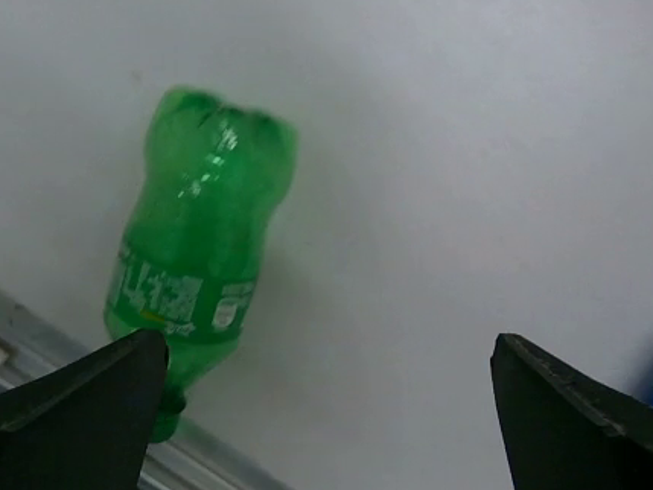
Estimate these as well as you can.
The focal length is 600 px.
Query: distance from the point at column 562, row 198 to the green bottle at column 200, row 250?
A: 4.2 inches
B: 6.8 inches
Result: B: 6.8 inches
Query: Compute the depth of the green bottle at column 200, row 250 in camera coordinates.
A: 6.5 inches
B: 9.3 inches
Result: B: 9.3 inches
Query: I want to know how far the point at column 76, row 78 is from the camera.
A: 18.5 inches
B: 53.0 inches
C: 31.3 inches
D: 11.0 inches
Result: D: 11.0 inches
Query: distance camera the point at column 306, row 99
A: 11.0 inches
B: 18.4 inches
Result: A: 11.0 inches
